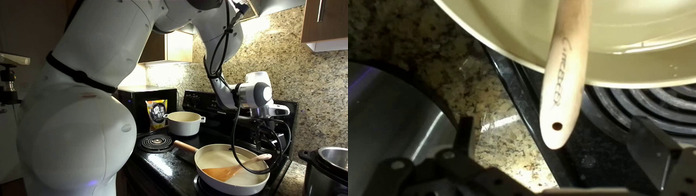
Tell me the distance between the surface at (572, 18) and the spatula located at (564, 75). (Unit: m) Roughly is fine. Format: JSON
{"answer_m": 0.03}

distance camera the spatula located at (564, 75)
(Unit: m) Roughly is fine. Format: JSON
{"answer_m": 0.15}

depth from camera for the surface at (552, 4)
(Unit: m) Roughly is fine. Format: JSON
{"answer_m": 0.19}

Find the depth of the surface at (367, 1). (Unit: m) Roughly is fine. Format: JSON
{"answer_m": 0.28}

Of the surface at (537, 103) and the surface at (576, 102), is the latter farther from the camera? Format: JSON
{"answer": false}

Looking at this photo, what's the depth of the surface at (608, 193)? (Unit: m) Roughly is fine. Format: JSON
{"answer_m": 0.10}

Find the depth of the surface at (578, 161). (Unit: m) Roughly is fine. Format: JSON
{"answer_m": 0.29}

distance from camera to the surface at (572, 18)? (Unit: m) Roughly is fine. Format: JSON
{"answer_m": 0.15}

